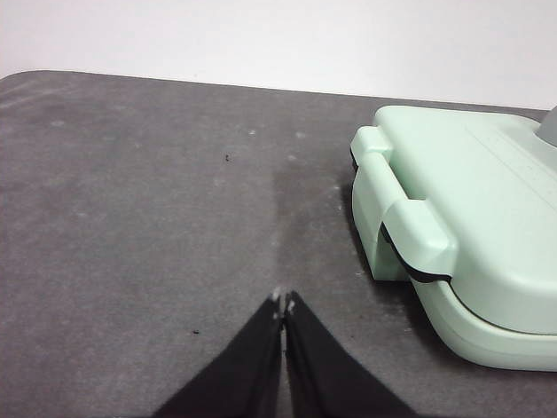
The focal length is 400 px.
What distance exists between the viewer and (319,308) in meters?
0.282

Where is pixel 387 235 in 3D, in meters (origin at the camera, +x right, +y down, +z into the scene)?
(0.071, 0.017, 0.262)

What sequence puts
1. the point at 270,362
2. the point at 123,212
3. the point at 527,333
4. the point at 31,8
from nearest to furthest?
the point at 270,362, the point at 527,333, the point at 123,212, the point at 31,8

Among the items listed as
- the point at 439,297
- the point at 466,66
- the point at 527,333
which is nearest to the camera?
the point at 527,333

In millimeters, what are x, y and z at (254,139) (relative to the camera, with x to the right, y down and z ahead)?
(-31, -88, 511)

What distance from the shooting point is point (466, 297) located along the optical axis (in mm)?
213

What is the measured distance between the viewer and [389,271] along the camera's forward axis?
0.296m

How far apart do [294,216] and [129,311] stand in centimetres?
16.6

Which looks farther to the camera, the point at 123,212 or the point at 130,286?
the point at 123,212

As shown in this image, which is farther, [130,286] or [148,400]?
[130,286]

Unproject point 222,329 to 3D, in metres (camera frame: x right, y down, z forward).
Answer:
(-0.036, 0.078, 0.259)

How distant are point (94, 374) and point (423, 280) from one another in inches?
7.62

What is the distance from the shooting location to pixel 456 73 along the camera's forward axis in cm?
70.2

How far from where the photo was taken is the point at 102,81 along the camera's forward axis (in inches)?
25.53

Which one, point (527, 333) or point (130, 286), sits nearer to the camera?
point (527, 333)

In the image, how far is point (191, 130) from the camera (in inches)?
20.34

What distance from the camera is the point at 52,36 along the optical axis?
633 millimetres

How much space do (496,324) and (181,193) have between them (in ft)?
0.935

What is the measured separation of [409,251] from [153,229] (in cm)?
20.9

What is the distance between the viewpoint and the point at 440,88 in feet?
2.346

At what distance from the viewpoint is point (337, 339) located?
26.1cm

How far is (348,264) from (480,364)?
0.387 ft

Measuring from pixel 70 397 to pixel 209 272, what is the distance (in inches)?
4.58
